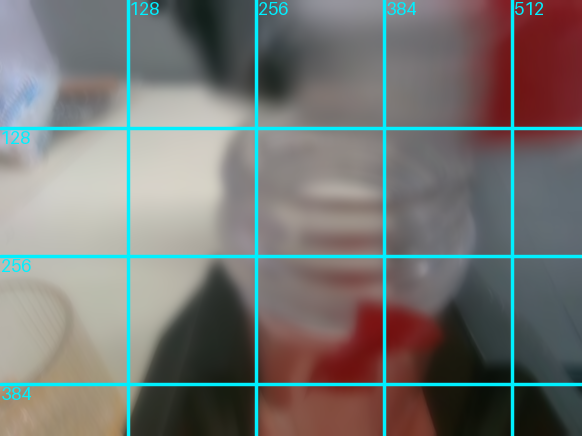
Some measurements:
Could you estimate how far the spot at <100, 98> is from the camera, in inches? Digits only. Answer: 21.4
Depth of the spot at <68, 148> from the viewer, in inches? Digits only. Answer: 18.4
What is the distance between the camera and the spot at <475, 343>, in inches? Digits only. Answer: 2.3
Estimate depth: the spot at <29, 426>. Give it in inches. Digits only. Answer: 5.3
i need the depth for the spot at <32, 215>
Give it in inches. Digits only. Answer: 14.2
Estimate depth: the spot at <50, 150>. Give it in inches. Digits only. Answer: 18.3
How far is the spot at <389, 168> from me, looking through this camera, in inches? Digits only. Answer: 2.8
